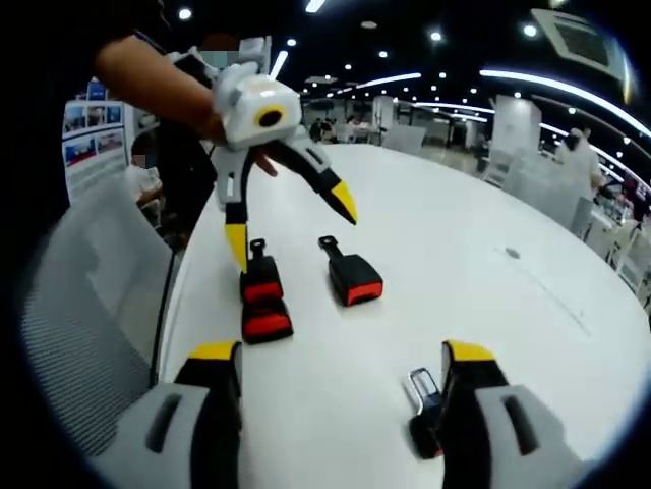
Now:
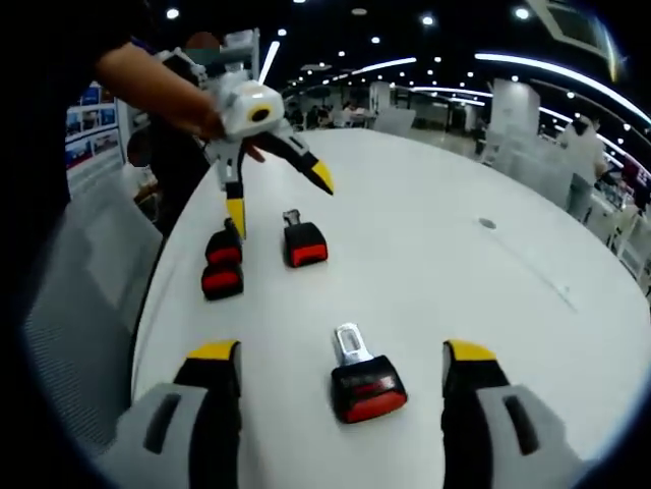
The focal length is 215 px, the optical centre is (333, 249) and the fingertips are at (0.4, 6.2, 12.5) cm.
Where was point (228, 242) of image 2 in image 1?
[265, 274]
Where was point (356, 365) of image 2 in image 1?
[428, 409]
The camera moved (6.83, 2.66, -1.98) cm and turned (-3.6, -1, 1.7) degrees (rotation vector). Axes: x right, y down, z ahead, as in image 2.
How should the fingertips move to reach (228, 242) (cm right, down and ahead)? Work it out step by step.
Same point in image 1: (265, 274)
Lens distortion: too large to triangulate
Estimated depth ≈ 26.6 cm
Right of the camera ≈ -14.2 cm
Down from the camera ≈ -0.8 cm
From the fingertips = (right, down, depth) - fingertips = (-14.2, -0.8, 26.6) - (0.4, 6.2, 12.5) = (-14.6, -7.0, 14.1) cm
Would closing now pinch that exact spot? no
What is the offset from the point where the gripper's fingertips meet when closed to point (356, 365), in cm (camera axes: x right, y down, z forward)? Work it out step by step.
Same point in image 1: (428, 409)
Lens distortion: too large to triangulate
Estimated depth ≈ 14.4 cm
Right of the camera ≈ 1.8 cm
Down from the camera ≈ 8.7 cm
From the fingertips = (right, down, depth) - fingertips = (1.8, 8.7, 14.4) - (0.4, 6.2, 12.5) = (1.4, 2.5, 1.9) cm
Would closing now pinch that exact spot? no
